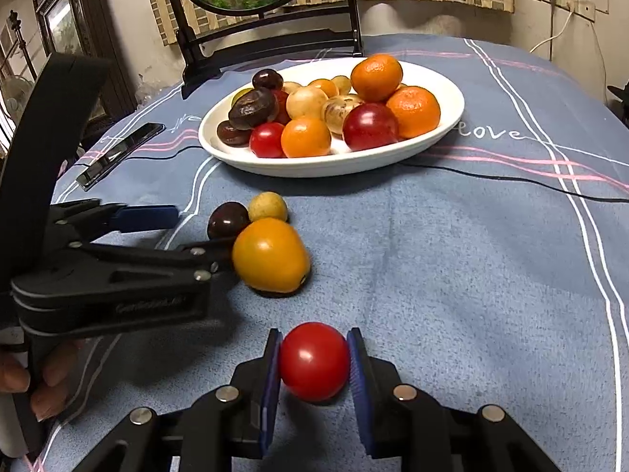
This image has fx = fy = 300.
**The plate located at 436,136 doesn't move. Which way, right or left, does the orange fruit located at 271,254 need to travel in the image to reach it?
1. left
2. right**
2.

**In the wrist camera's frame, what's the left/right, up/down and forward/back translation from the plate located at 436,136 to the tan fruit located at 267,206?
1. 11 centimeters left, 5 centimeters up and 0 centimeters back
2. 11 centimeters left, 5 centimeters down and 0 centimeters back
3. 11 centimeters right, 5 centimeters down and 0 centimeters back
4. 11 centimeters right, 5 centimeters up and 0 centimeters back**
2.

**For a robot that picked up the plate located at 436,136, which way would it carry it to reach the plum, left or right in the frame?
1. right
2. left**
2.

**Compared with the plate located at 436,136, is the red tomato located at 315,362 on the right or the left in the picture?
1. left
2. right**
1.

